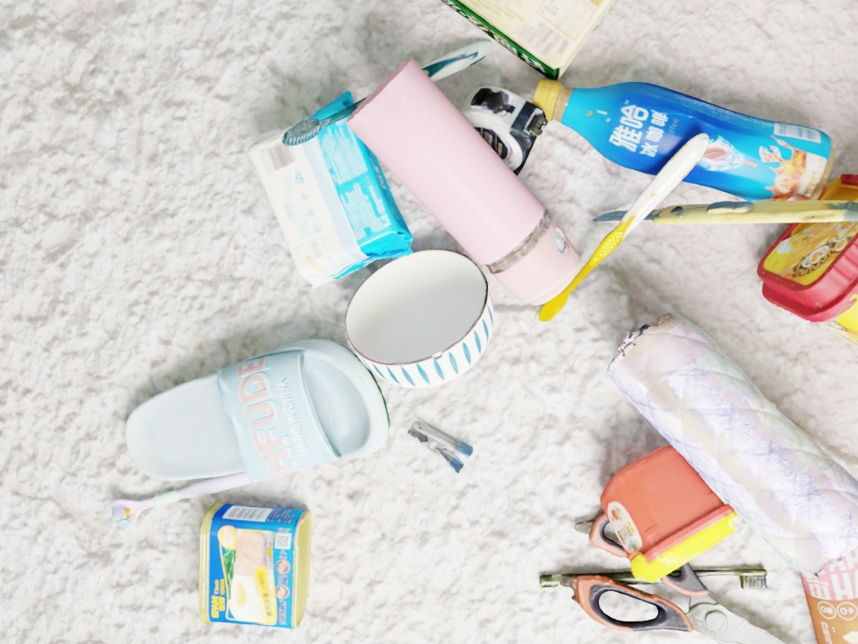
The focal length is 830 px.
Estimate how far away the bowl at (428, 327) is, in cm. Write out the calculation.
Edges: (344, 320), (494, 320)
Actual size across the view ≈ 11.8 cm
Size in the image = 494 - 344 = 150 px
Distance = focal length × actual size / size in the image = 830 × 11.8 / 150 = 65.3 cm
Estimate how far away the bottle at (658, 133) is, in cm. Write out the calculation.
Edges: (532, 96), (826, 176)
Actual size across the view ≈ 22.9 cm
Size in the image = √((826 - 532)² + (176 - 96)²) = 305 px
Distance = focal length × actual size / size in the image = 830 × 22.9 / 305 = 62.3 cm
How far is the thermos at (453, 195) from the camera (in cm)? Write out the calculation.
Edges: (377, 88), (561, 291)
Actual size across the view ≈ 20.4 cm
Size in the image = √((561 - 377)² + (291 - 88)²) = 274 px
Distance = focal length × actual size / size in the image = 830 × 20.4 / 274 = 61.8 cm
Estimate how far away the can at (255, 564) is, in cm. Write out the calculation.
Edges: (256, 506), (256, 625)
Actual size across the view ≈ 10.2 cm
Size in the image = 625 - 506 = 119 px
Distance = focal length × actual size / size in the image = 830 × 10.2 / 119 = 71.1 cm
